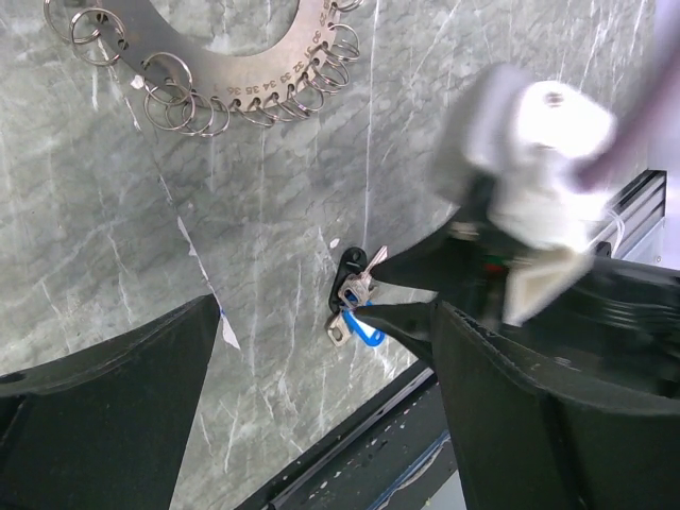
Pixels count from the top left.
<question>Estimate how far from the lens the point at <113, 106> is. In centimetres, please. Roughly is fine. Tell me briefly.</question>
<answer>Estimated at 19 centimeters.</answer>
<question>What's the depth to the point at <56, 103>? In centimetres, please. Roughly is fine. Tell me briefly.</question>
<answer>Somewhere near 17 centimeters.</answer>
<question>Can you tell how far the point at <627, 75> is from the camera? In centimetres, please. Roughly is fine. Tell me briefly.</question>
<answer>Maybe 48 centimeters.</answer>
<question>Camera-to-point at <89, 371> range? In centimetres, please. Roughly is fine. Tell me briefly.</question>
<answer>8 centimeters, roughly.</answer>
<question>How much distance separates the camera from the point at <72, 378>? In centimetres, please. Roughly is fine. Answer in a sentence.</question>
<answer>The point at <72, 378> sits about 7 centimeters away.</answer>
